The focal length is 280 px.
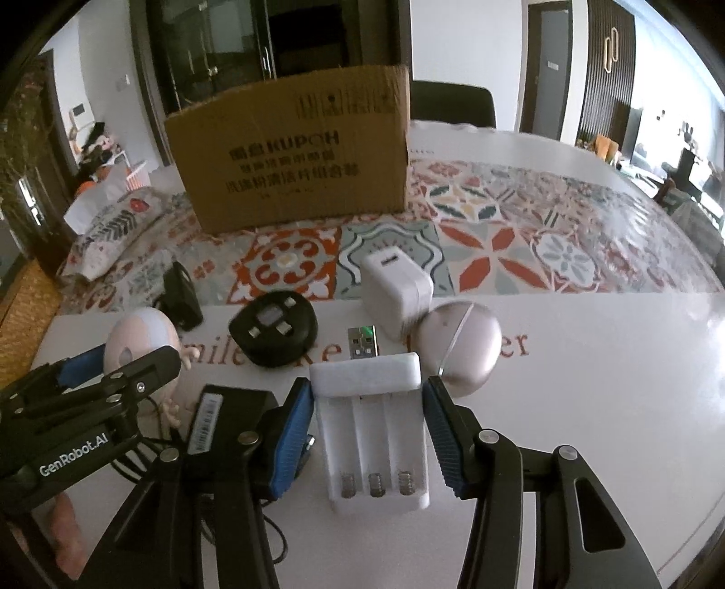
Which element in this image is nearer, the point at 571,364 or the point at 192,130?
the point at 571,364

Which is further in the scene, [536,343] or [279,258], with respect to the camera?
[279,258]

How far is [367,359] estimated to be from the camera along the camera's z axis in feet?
0.362

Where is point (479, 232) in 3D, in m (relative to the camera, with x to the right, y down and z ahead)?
(0.110, -0.078, 0.251)

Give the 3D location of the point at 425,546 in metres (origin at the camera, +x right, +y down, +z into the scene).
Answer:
(0.029, 0.117, 0.100)

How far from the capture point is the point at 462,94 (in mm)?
625

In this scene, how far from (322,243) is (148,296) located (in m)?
0.196

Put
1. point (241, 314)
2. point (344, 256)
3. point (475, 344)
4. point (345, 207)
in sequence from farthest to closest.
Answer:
1. point (345, 207)
2. point (344, 256)
3. point (241, 314)
4. point (475, 344)

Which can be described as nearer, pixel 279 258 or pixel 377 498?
pixel 377 498

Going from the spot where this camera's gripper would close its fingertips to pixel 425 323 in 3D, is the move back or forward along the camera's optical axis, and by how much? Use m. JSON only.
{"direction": "forward", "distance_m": 0.030}

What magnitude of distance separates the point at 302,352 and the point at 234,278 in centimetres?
11.6

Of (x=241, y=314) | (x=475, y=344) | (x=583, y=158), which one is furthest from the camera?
(x=583, y=158)

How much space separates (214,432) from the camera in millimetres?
113

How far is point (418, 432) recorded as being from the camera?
109 mm

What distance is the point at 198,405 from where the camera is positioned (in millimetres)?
122

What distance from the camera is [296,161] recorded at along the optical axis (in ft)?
0.719

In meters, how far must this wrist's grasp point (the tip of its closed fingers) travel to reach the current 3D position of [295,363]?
0.065

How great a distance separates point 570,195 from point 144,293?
0.584 meters

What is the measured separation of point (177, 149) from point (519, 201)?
39.1 cm

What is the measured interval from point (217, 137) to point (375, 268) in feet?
0.639

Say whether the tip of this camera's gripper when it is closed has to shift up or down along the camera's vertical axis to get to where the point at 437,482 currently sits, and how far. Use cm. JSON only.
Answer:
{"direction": "down", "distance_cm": 5.2}

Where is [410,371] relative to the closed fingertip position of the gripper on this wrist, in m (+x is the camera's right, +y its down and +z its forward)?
(0.016, -0.013, -0.021)

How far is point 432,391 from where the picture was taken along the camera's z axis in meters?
0.102

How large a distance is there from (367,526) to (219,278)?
229 mm

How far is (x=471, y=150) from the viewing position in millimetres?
420

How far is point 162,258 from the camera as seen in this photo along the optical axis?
26.8 centimetres

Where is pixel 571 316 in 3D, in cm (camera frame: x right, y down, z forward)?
(16.4, 0.4, 18.1)
